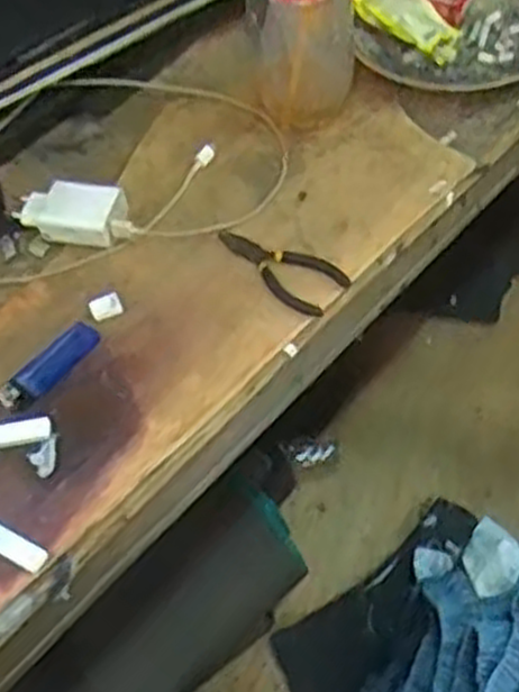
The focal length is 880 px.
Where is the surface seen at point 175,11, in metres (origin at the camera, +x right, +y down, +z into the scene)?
(-0.072, -0.292, 0.780)

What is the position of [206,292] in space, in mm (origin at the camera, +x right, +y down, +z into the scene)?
(-39, -40, 672)

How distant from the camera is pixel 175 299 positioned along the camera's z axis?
0.67m

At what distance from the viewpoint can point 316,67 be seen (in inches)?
29.16

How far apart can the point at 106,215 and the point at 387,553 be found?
82.2 centimetres

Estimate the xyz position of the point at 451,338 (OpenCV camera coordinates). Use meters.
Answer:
(0.340, -0.013, 1.533)

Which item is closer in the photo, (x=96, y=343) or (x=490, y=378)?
(x=96, y=343)

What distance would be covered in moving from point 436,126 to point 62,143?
32.6 cm

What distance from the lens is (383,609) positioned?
51.66 inches

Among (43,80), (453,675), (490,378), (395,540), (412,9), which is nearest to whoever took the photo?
(43,80)

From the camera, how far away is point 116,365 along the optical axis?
646 millimetres

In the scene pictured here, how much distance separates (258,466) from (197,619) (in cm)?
26.0

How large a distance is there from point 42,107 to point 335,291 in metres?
0.30

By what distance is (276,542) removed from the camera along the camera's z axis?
4.076ft

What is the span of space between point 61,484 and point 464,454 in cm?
94.6

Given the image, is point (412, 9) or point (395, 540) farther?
point (395, 540)

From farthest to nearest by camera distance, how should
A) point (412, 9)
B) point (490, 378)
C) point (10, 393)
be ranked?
point (490, 378) → point (412, 9) → point (10, 393)

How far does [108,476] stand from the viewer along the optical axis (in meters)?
0.60

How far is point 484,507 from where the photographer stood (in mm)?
1377

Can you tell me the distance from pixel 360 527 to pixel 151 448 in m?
0.81

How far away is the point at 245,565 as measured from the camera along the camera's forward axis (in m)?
1.23

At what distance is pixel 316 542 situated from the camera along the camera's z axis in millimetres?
1350

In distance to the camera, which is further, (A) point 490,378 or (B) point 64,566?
(A) point 490,378
